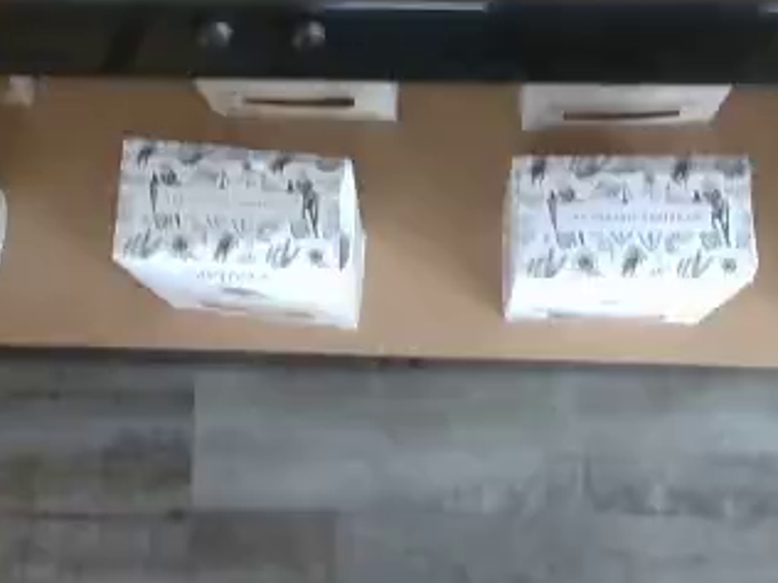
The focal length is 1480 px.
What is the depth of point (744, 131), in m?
0.957
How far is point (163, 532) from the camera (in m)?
1.012
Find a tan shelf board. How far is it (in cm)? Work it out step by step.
Position in the image: (432, 173)
Edge pixels: (320, 353), (326, 124)
Apparent size = √((326 − 320)² + (353 − 124)²) = 229 px
True size ≈ 15.4 cm
Depth = focal length × true size ÷ apparent size = 1480 × 15.4 ÷ 229 = 99.5 cm
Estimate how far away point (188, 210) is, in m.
0.783
